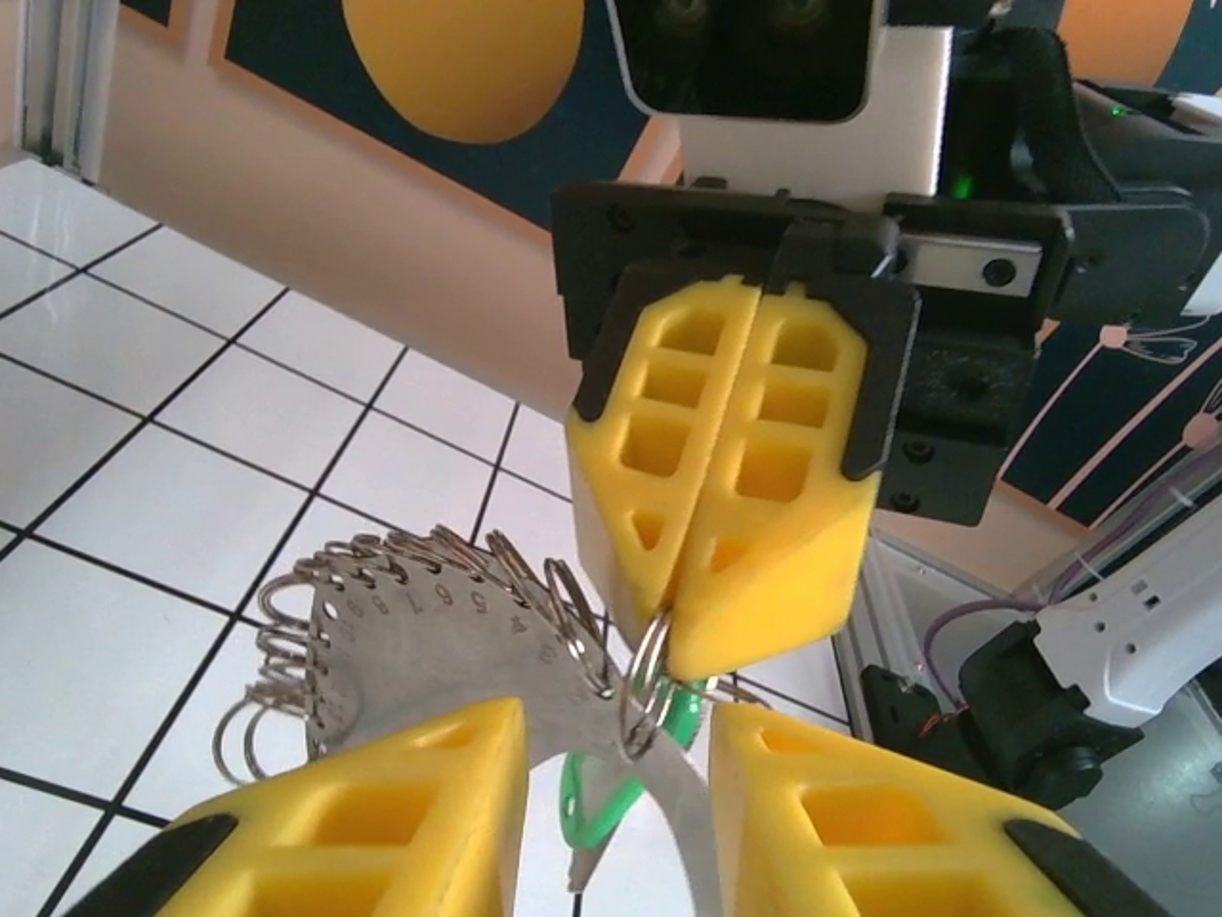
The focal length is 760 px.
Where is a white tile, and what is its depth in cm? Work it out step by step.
Location: (172, 478)
Edge pixels: (93, 478), (269, 554)
Span in the image = √((269 − 93)² + (554 − 478)²) = 192 px
True span ≈ 9.5 cm
Distance = focal length × true span / span in the image = 760 × 9.5 / 192 = 37.6 cm
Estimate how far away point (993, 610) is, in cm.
78.4
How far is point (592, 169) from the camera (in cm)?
60.5
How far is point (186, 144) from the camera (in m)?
0.608
